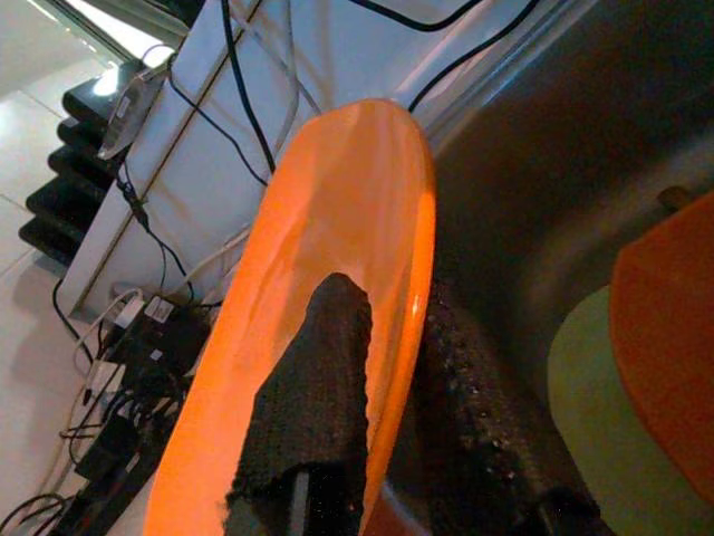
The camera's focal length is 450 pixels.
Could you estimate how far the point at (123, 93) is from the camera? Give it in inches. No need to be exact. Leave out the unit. 19
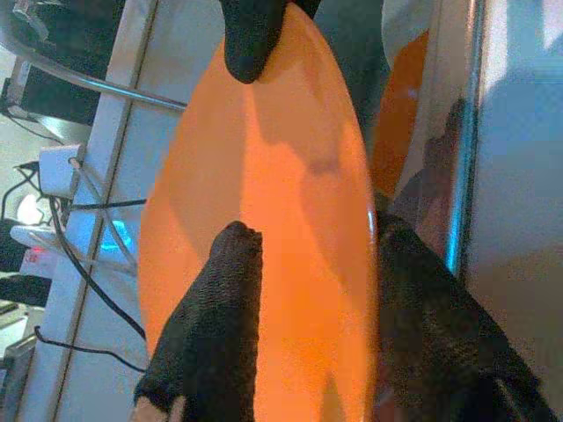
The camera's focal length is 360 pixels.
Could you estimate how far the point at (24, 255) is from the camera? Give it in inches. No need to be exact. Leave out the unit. 21
